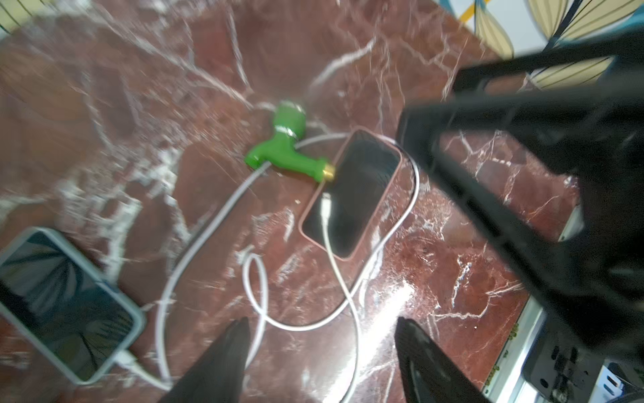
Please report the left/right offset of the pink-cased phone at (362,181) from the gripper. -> 5.2 cm right.
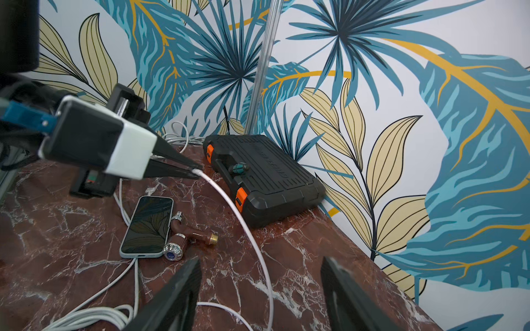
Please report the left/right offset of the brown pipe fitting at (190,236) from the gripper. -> 14.9 cm left.
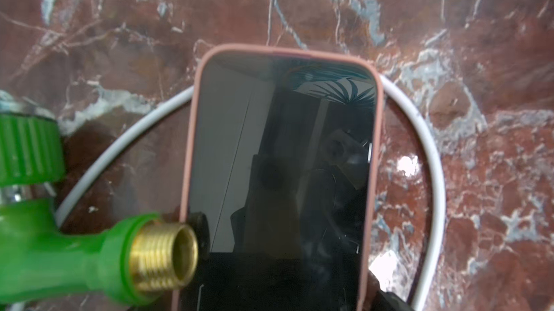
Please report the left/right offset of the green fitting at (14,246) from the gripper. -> 8.6 cm left.
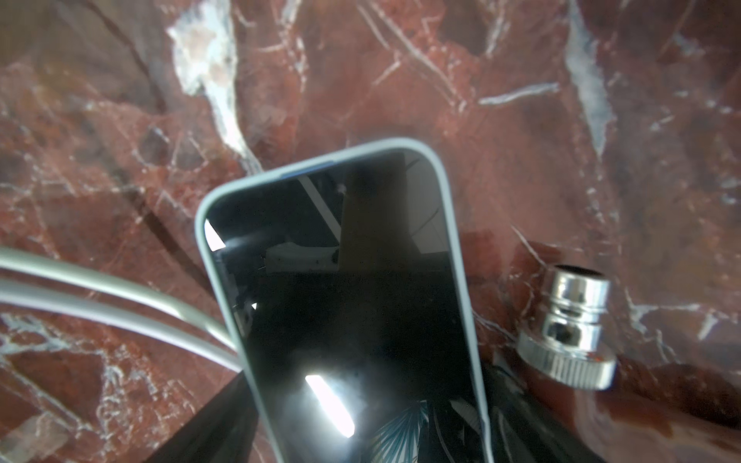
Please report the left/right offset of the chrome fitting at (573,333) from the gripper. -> 5.7 cm right.
